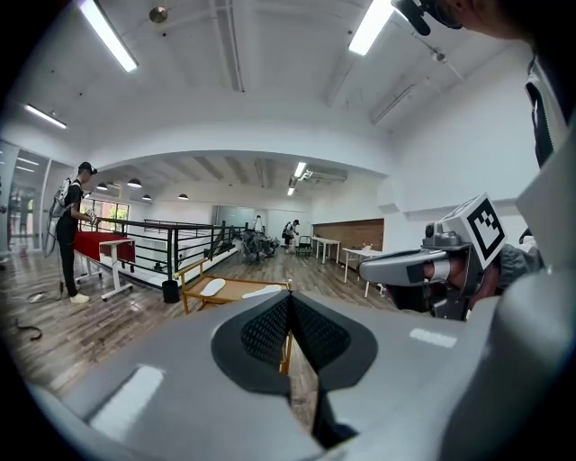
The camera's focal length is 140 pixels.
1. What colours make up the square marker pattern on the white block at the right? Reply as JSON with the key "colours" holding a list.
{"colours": ["black", "white"]}
2. Distance of the spot at (171, 241) from the lens?
approximately 1.69 m
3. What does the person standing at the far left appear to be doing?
Working at a table
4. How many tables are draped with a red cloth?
There is one table draped with a red cloth.
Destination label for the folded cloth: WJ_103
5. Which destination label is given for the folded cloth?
The destination label for the folded cloth is WJ_103.
